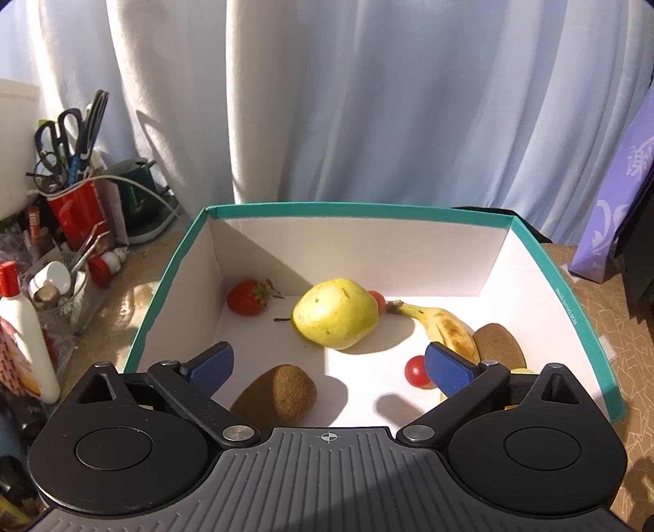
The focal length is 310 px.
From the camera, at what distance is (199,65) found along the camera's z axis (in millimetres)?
284

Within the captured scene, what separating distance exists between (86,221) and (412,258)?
1.291 feet

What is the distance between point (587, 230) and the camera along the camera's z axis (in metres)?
0.30

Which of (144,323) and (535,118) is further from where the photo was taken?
(535,118)

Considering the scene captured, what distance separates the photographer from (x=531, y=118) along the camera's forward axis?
373 millimetres

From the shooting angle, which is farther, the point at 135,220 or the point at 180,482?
the point at 135,220

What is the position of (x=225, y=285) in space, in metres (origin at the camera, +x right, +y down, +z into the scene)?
(-0.105, 0.015, 0.303)

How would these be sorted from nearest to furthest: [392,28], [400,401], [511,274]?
[400,401] < [511,274] < [392,28]

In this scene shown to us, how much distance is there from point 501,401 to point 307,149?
403 millimetres

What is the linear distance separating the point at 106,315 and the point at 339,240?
28.0cm

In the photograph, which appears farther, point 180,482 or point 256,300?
point 256,300

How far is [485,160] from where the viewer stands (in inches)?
17.27

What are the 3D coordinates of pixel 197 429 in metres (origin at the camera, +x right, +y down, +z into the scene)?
(-0.032, 0.039, 0.063)

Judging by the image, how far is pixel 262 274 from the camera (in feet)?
0.97

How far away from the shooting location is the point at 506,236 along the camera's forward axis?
0.26m

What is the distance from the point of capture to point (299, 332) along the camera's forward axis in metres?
0.28

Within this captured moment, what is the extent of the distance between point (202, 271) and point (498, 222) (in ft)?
0.88

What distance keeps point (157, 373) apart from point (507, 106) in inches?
20.45

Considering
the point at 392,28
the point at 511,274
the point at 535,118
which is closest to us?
the point at 511,274

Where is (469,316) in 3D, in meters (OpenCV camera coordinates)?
(0.150, 0.048, 0.297)

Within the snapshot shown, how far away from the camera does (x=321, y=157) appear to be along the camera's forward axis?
1.369ft

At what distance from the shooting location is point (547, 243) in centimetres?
44.0

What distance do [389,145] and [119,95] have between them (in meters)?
0.44
